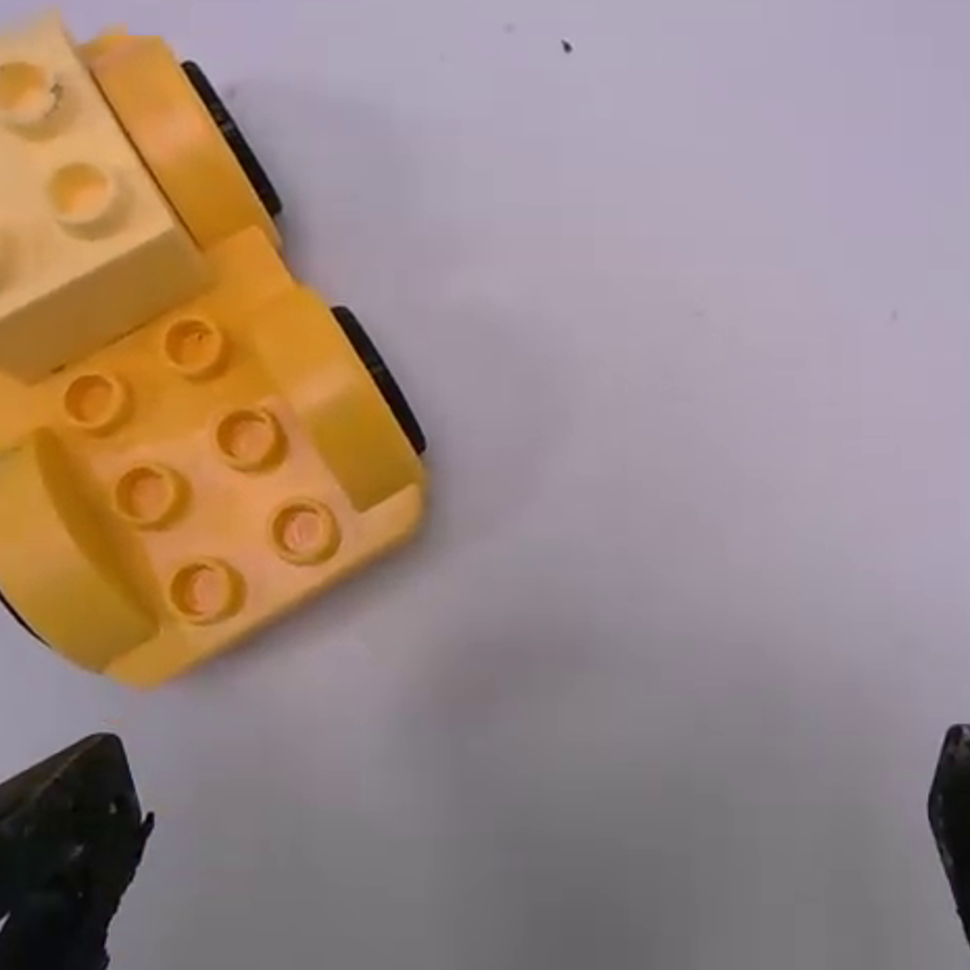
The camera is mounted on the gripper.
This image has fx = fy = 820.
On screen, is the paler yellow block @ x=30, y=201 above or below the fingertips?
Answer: above
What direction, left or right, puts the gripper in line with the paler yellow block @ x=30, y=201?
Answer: left
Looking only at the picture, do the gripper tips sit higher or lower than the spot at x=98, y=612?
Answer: lower
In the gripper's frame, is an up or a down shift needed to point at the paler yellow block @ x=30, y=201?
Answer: up
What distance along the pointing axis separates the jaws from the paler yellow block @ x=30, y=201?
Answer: ~40 millimetres
